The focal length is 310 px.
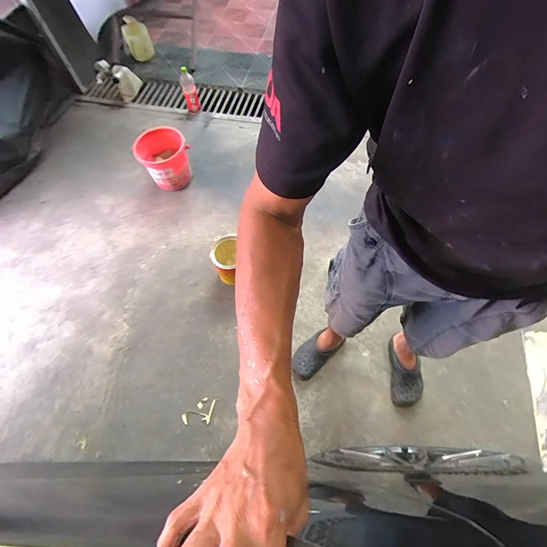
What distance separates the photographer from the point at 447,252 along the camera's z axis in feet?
1.315

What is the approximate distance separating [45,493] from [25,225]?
1.450 metres

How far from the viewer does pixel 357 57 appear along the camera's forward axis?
8.12 inches

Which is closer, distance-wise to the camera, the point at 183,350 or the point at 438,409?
the point at 438,409

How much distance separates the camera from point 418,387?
1.147m

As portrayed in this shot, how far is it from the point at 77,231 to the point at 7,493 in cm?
127.5

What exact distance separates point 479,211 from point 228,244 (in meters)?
1.157

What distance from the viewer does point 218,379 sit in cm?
121.1

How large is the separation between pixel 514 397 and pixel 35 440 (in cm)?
178.6

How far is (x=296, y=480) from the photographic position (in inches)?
10.29

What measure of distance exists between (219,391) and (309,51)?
1.171 metres

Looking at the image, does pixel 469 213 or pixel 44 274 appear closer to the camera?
pixel 469 213

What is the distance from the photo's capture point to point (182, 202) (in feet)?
5.429

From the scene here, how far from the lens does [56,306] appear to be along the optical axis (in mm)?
1411

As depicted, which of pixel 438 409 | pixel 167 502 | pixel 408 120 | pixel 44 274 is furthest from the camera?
pixel 44 274

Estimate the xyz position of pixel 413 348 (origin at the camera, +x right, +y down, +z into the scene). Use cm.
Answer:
(38.9, 20.8, 87.1)

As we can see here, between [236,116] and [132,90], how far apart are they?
863 mm

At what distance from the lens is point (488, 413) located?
3.754 ft

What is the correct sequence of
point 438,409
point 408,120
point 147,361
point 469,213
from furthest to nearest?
point 147,361
point 438,409
point 469,213
point 408,120

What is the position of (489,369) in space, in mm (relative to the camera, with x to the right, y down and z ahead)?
(818, 364, 1185)

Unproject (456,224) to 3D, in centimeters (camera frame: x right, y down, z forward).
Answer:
(19.5, -5.3, 33.5)

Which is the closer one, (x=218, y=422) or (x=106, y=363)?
(x=218, y=422)

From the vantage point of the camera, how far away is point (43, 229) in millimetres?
1593
